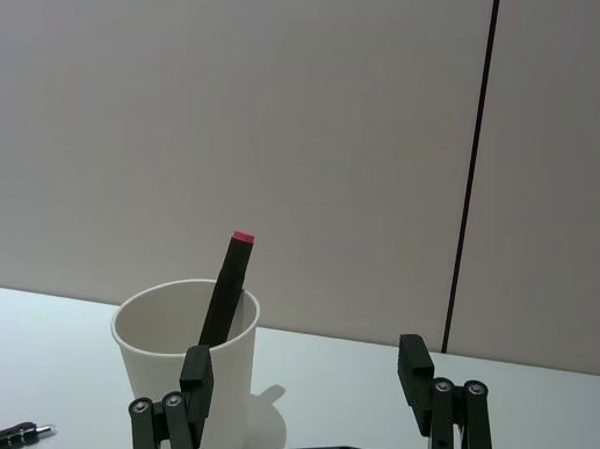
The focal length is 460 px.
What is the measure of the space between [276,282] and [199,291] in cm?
13.9

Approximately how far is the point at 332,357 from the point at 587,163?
10.49 inches

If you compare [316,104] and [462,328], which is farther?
[462,328]

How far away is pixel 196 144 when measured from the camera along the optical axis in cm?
41.7

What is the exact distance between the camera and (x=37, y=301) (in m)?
0.501

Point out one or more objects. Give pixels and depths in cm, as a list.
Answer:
- cup (230, 398): 27.4 cm

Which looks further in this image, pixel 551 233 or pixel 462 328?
pixel 462 328

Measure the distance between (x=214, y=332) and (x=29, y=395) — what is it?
0.195 m

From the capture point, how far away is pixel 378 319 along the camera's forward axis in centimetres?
43.8

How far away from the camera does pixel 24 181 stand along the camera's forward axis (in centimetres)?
47.3

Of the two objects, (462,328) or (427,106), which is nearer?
(427,106)

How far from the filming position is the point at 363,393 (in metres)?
0.381

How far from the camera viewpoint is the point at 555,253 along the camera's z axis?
379 mm

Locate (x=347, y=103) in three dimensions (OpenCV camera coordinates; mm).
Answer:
(39, -99, 375)

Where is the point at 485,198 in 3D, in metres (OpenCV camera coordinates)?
(0.153, -0.021, 0.377)

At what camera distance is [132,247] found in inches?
18.63

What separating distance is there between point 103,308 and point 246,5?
13.49 inches

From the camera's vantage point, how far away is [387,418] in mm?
357
